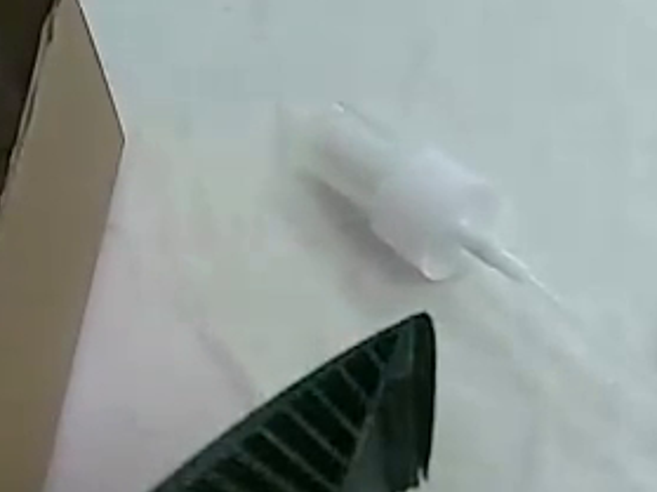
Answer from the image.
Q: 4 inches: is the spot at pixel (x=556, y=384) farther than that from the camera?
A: Yes.
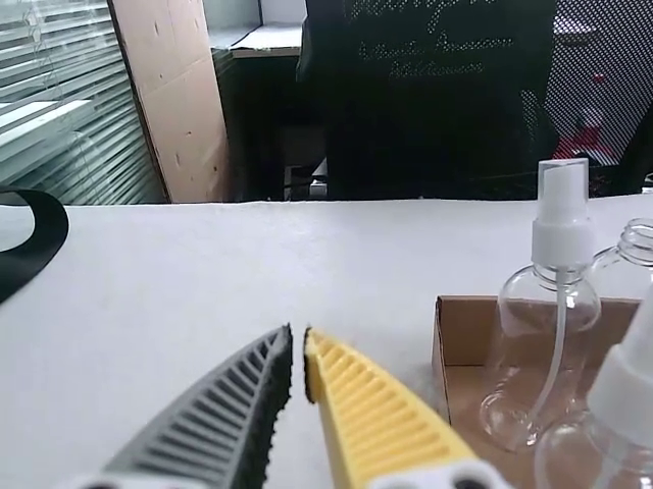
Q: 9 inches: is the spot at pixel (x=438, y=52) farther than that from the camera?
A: Yes.
